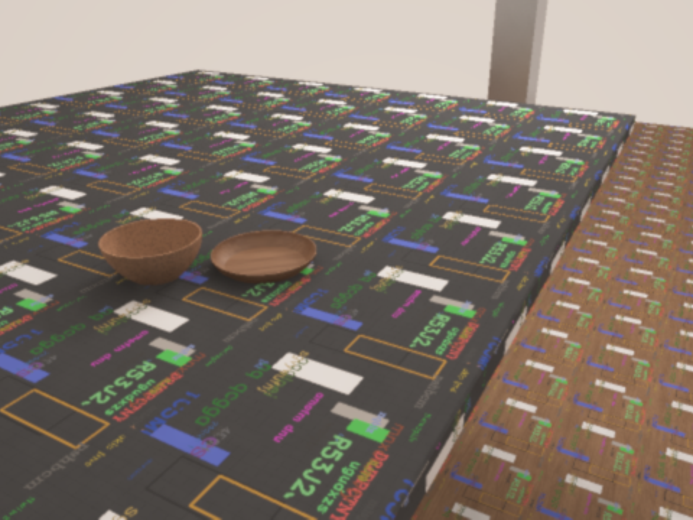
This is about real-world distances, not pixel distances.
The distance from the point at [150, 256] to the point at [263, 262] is 113 mm.
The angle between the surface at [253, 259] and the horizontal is 0 degrees.
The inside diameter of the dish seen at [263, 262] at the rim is 100 mm.
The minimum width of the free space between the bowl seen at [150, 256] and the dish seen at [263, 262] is 12 mm.
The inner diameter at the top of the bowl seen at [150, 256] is 88 mm.
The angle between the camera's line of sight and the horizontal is 26 degrees.
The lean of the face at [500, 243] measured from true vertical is 90 degrees.
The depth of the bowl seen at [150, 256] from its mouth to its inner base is 35 mm.
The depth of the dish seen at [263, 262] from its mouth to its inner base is 14 mm.
